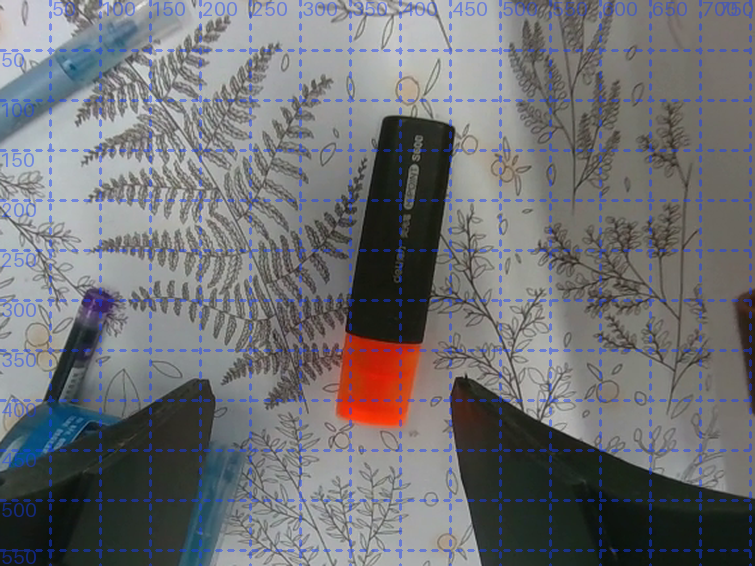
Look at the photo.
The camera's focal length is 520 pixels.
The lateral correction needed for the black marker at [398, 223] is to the right.
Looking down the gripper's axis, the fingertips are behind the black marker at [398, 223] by 5 centimeters.
